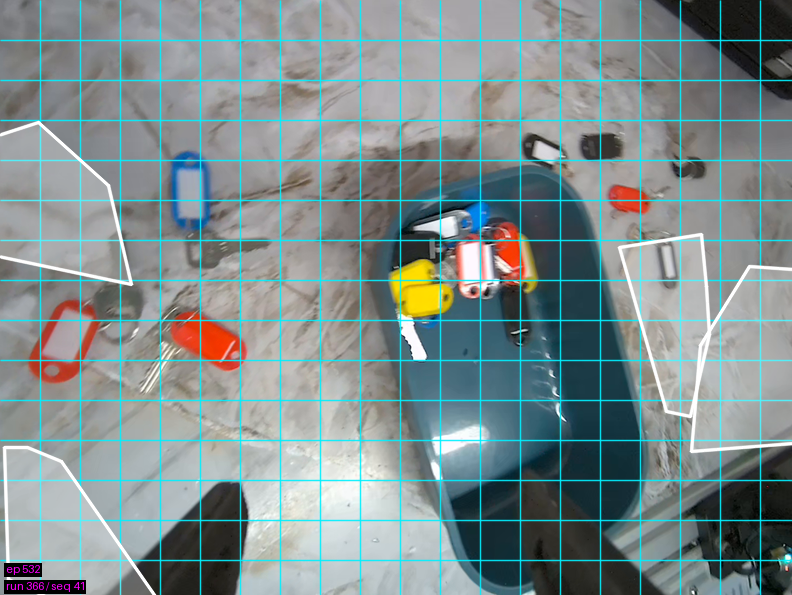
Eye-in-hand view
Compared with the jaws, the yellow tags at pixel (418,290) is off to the right.
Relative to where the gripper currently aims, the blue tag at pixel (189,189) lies 12.3 cm left and 3.3 cm up.
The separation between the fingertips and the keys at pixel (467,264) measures 21.1 cm.
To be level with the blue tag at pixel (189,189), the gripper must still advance 17.3 cm.
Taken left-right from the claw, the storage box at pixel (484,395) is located 8.1 cm right.
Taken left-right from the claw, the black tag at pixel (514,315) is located 10.8 cm right.
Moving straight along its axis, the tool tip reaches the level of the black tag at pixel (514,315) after 20.0 cm.
